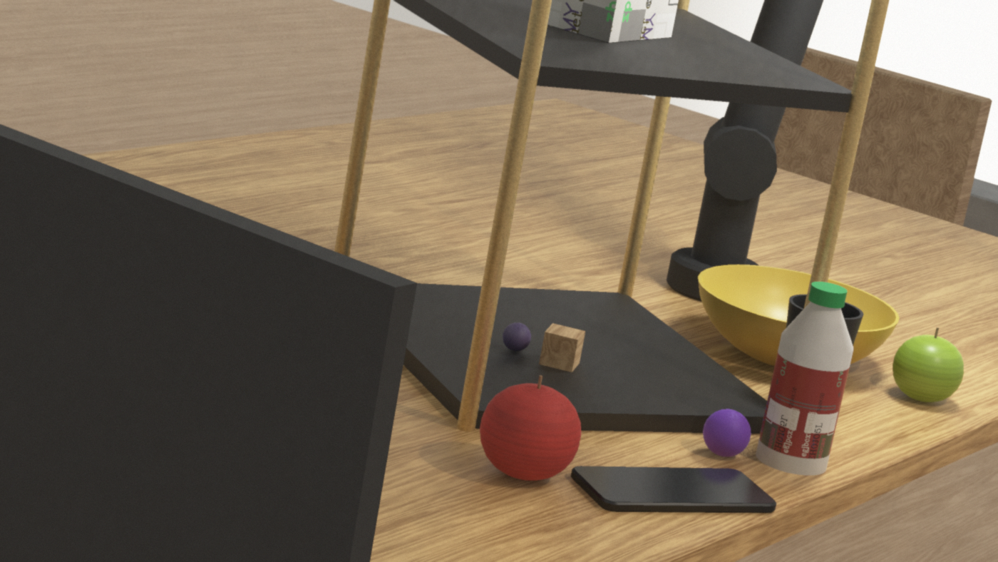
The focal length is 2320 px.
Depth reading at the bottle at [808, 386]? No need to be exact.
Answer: 191 cm
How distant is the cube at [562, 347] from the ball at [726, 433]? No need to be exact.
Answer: 19 cm
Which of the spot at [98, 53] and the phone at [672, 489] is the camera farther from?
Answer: the spot at [98, 53]
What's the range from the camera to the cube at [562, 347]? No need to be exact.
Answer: 203 cm
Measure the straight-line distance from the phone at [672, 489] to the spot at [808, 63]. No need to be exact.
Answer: 298 cm
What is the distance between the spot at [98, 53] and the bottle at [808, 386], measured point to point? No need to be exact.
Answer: 489 cm
